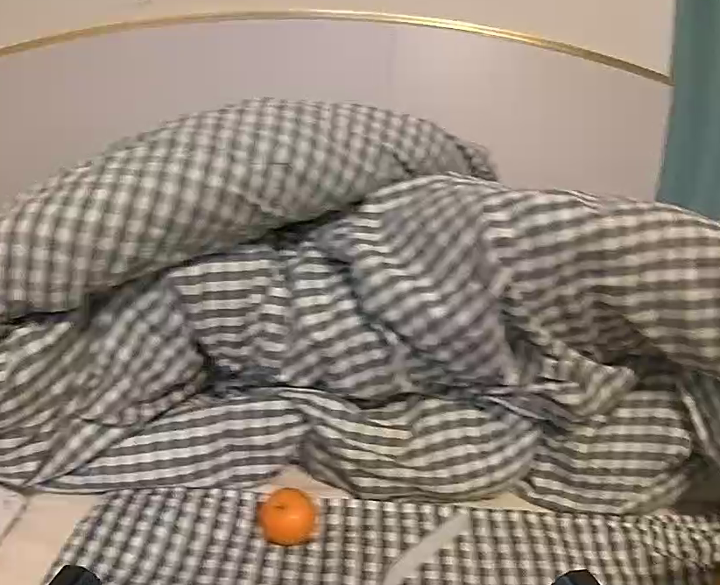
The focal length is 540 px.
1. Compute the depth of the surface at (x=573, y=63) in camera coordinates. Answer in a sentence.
That's 47in.
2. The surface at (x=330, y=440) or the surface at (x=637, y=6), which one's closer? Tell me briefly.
The surface at (x=330, y=440).
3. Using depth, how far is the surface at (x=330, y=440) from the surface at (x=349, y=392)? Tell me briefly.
Approximately 2in.
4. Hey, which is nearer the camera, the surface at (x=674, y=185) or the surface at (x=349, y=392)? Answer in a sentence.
It looks like the surface at (x=349, y=392) is nearer.
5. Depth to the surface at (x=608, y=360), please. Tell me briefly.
20in or so.
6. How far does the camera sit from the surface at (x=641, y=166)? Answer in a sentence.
I'd say 50in.
